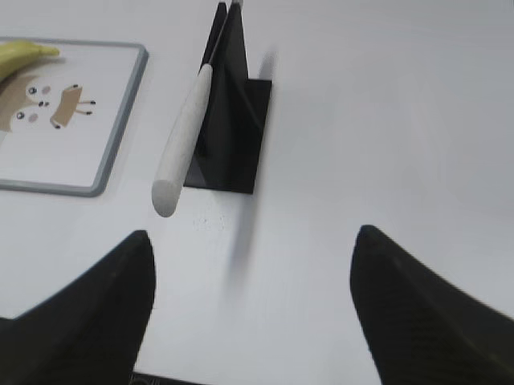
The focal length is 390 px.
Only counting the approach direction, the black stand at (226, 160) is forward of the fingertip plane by 27.3 cm.
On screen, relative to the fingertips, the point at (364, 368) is lower.
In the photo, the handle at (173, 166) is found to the left of the gripper.
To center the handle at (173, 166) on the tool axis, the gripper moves 5.3 cm to the left and 3.1 cm down.
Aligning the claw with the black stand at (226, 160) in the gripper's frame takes 2.4 cm to the left and 7.6 cm down.
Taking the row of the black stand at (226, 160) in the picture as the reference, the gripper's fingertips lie below it.
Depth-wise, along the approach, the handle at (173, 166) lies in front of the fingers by 15.1 cm.
